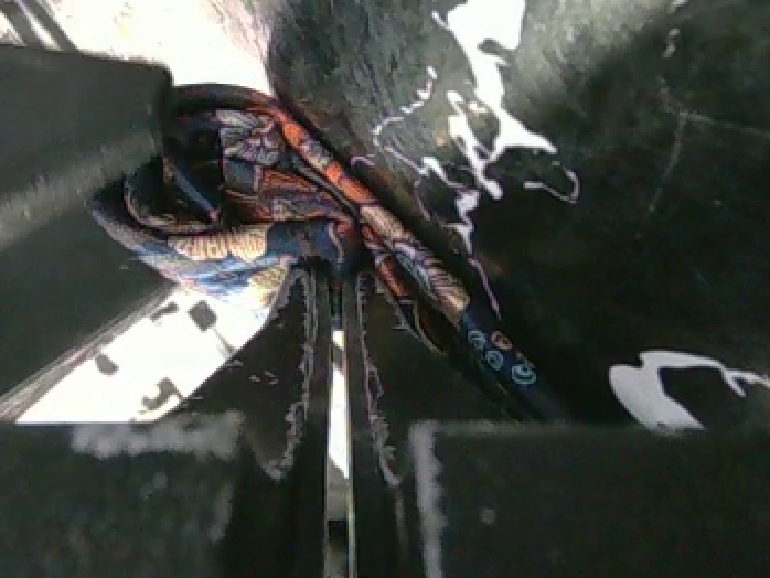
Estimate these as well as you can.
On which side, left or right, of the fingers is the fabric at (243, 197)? left
